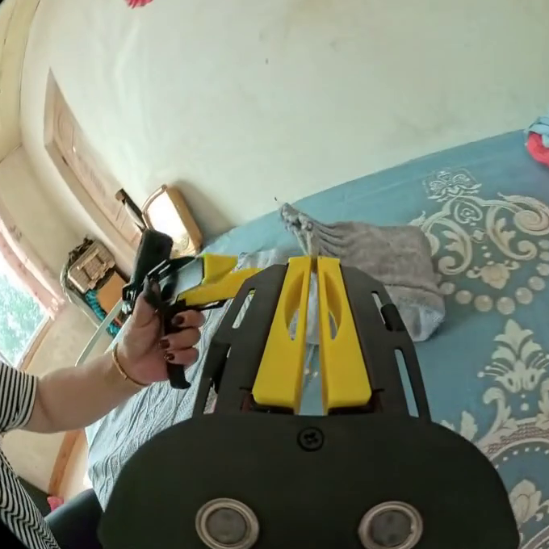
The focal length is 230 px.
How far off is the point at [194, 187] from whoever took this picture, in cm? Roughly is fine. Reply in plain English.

The depth of the point at [194, 187] is 92 cm.

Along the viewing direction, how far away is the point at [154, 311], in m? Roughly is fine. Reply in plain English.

From the viewpoint of this photo, the point at [154, 311] is 0.22 m away.

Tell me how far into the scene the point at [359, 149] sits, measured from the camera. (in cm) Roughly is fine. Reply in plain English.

The point at [359, 149] sits 54 cm from the camera.

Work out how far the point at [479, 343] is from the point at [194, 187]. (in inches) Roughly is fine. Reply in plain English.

The estimated distance from the point at [194, 187] to the point at [479, 343] is 41 in.

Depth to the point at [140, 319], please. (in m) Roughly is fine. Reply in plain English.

The point at [140, 319] sits 0.21 m from the camera.

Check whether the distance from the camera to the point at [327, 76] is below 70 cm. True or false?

True.

